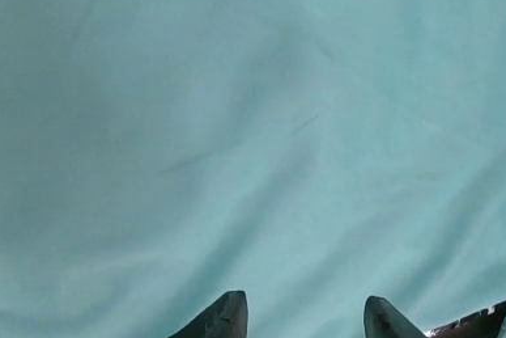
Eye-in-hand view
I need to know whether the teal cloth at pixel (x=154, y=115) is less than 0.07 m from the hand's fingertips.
No.
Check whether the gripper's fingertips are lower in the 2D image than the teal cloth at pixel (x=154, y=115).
Yes.
